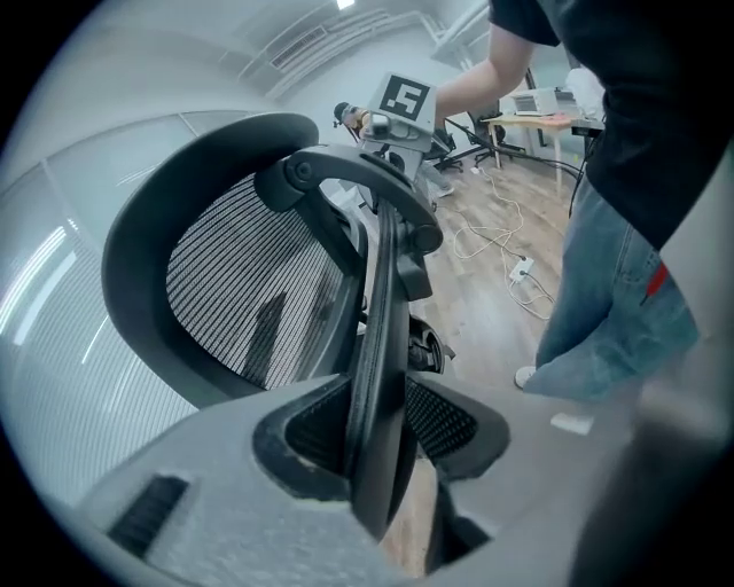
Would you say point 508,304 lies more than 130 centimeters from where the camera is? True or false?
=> false
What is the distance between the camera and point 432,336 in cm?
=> 40.3 centimeters
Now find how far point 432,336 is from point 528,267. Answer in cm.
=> 111.7 centimeters
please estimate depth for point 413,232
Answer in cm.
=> 19.1 centimeters
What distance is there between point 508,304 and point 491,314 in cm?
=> 13.2 centimeters
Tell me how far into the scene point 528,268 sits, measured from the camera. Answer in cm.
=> 94.5 centimeters
